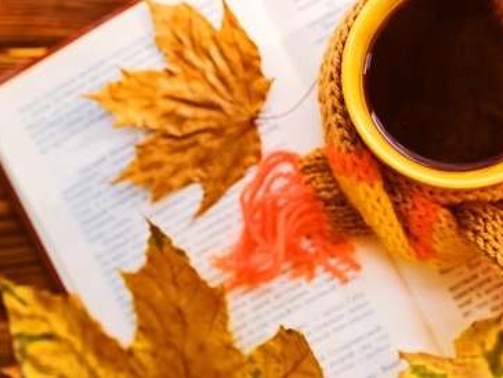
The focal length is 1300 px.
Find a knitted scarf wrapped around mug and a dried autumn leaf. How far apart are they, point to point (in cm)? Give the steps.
Knitted scarf wrapped around mug: at (423, 215), depth ≈ 53.9 cm
Dried autumn leaf: at (192, 107), depth ≈ 58.8 cm
Offset across the image ≈ 11.2 cm
Depth offset = 58.8 − 53.9 = 4.9 cm
Distance = √(offset across the image² + depth offset²) = √(11.2² + 4.9²) = 12.2 cm
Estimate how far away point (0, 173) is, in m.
0.607
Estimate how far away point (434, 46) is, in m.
0.529
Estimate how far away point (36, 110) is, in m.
0.604
